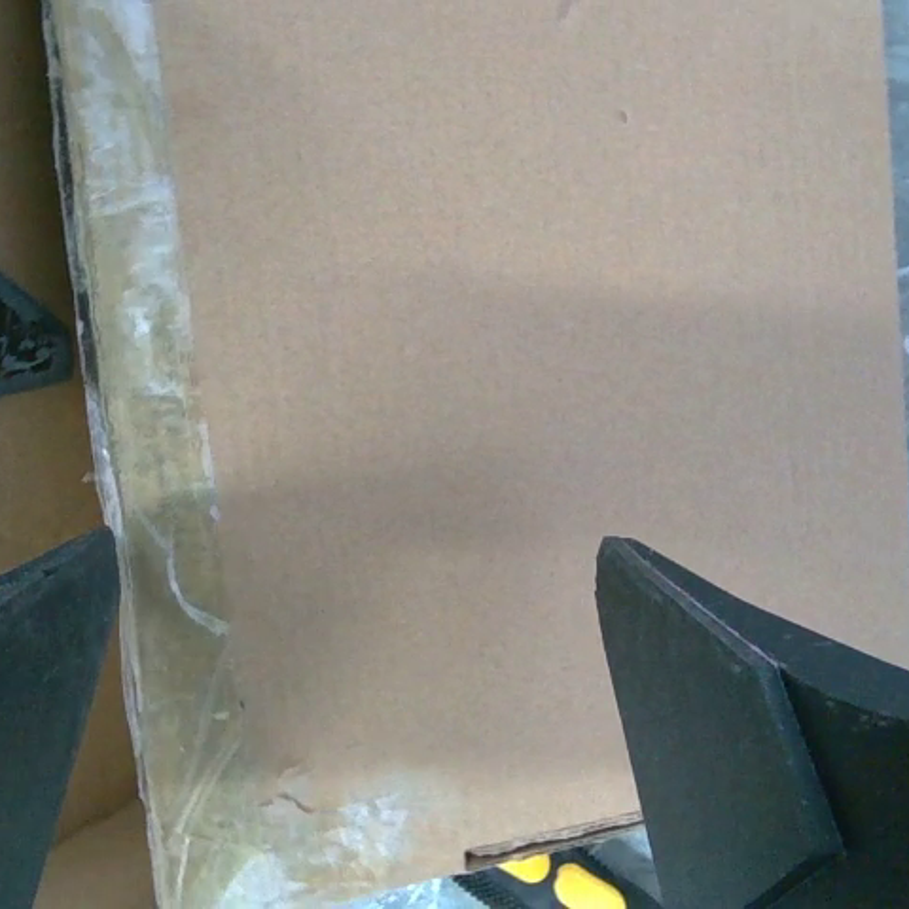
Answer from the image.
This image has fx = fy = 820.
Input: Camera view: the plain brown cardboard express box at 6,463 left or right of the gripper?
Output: Left.
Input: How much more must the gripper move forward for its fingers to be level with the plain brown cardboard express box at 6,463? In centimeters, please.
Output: 2.6 cm.
